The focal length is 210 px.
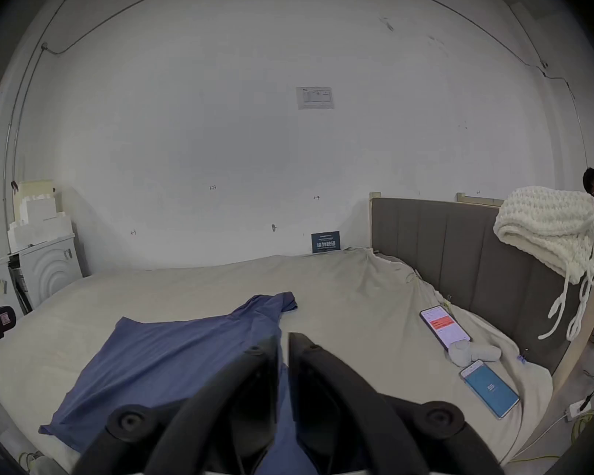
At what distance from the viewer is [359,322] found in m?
0.522

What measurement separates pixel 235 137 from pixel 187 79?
1.929 feet

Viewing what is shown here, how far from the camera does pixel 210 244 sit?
4.018 ft

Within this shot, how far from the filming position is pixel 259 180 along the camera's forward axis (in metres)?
1.187

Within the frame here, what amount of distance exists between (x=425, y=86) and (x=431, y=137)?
43.9 centimetres

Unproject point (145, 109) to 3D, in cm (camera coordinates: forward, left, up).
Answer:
(100.3, 102.1, 89.3)

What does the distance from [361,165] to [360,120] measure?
30.0cm

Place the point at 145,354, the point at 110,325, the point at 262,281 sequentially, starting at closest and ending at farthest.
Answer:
the point at 145,354 < the point at 110,325 < the point at 262,281

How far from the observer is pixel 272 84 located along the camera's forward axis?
107.6 centimetres

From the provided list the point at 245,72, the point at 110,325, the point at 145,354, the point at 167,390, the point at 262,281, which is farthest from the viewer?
the point at 245,72

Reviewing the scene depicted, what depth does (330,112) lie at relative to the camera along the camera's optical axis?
114.5 centimetres

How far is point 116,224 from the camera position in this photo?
3.697ft

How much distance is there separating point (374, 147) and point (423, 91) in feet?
2.352

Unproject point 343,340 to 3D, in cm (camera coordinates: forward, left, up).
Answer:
(46.3, -11.7, -25.1)

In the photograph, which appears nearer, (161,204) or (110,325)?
(110,325)

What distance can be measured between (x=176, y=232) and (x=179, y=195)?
0.237m

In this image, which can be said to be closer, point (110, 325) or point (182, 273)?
point (110, 325)

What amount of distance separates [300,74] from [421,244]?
47.56 inches

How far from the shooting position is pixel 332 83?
43.56 inches

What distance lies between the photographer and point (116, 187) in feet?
3.543

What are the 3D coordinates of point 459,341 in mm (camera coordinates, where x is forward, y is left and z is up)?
(332, -362, -224)

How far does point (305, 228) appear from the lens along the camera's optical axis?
1265 millimetres

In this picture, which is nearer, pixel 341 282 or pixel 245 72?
pixel 341 282
